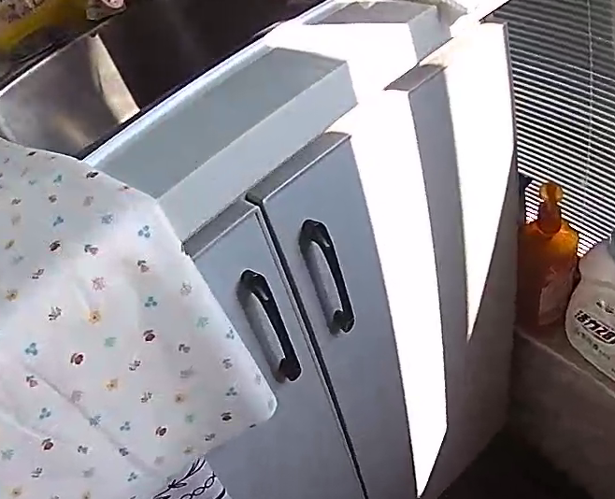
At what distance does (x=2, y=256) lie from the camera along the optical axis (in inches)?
11.99

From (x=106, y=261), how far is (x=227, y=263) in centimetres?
10.5

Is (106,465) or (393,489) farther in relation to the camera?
(393,489)

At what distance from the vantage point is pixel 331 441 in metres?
0.583

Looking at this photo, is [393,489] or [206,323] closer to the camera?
[206,323]

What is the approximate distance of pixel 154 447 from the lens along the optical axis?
13.72 inches

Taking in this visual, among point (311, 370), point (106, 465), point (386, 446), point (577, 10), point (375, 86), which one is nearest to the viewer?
point (106, 465)

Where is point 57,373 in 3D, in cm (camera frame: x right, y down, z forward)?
(-13.5, 6.6, 28.6)

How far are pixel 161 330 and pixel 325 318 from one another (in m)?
0.188

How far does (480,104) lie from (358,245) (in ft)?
0.639

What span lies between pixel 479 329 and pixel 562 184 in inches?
9.55

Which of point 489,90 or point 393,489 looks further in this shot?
point 393,489

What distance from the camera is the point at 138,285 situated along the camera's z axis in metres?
0.307

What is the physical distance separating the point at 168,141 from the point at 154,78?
38.4 centimetres

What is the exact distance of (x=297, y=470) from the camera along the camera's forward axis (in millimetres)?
561

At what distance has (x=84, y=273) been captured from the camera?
28.8 centimetres

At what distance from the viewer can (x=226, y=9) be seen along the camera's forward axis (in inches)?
23.11

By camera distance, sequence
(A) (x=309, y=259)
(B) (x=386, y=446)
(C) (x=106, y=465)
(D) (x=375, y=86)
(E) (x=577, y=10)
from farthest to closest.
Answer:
(B) (x=386, y=446), (E) (x=577, y=10), (A) (x=309, y=259), (D) (x=375, y=86), (C) (x=106, y=465)

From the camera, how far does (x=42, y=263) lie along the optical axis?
28.8 cm

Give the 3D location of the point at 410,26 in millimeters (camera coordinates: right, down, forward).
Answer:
(82, -166, 401)

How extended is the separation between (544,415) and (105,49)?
2.823 ft

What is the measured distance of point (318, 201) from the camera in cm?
42.1

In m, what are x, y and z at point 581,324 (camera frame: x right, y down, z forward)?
(0.393, 0.086, 0.745)
